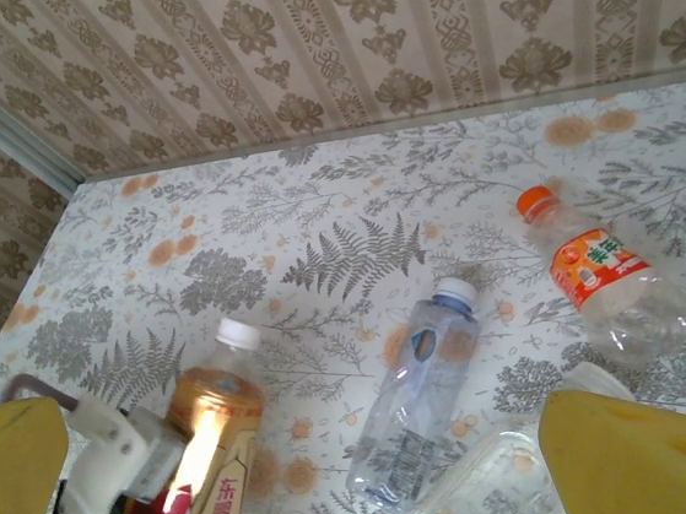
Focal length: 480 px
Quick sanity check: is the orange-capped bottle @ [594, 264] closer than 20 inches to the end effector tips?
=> Yes.
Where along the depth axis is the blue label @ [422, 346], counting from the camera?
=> Roughly 14.8 inches.
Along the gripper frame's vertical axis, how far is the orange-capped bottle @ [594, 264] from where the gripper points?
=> It's 3.5 inches down in the gripper's frame.
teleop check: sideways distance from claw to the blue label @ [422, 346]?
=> About 3.9 inches to the right, I think.
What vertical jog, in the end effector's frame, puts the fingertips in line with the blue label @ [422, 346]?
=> It's 6.6 inches down in the gripper's frame.
